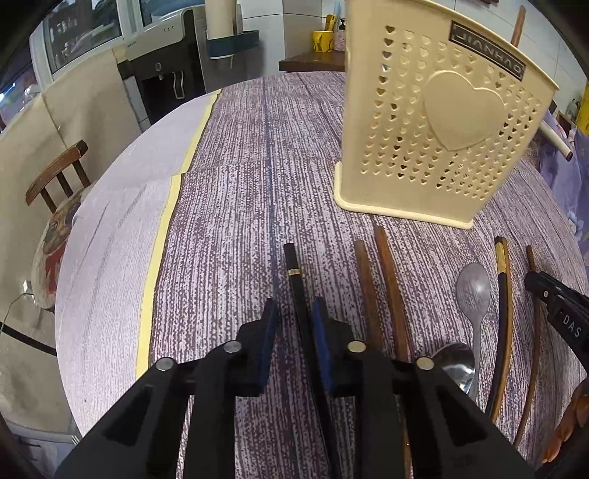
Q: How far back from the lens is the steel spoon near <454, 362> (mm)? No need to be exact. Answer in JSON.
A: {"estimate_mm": 84}
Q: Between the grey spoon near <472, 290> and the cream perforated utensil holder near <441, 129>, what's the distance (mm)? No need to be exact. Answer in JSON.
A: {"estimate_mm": 105}
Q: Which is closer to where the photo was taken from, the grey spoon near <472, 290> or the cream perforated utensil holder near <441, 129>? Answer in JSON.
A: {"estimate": "cream perforated utensil holder"}
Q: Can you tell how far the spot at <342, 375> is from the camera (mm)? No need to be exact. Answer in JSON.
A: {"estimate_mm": 64}
